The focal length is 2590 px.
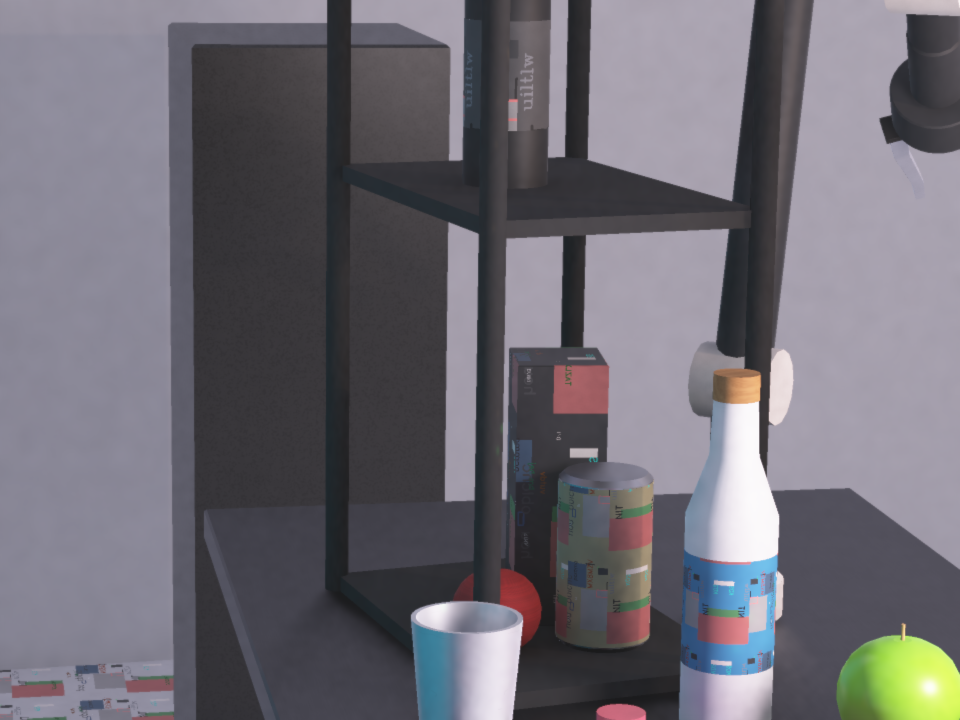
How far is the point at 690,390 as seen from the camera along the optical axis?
1877 mm

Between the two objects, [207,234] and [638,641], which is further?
[207,234]

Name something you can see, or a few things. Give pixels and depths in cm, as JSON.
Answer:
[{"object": "box", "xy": [546, 447], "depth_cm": 182.5}, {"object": "can", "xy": [604, 556], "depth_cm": 177.3}]

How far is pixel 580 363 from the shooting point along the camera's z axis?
1822 millimetres

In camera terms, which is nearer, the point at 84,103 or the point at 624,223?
the point at 624,223

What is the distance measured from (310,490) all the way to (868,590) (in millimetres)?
1154

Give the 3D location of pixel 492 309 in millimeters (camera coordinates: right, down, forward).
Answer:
(8, -32, 1637)

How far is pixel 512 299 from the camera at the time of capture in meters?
4.209

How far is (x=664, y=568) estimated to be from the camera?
2.046 metres

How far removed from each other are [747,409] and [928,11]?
0.496 metres

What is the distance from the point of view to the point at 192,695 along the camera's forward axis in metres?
3.110

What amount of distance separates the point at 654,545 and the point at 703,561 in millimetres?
466

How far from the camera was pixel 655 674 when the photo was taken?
1746 mm

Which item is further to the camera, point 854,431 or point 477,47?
point 854,431

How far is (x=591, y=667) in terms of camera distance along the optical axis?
1.759 m

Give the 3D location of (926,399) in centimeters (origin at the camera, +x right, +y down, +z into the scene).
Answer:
(76.3, 6.7, 442.7)

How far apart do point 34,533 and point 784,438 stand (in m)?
1.258

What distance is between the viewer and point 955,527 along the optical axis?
176.70 inches
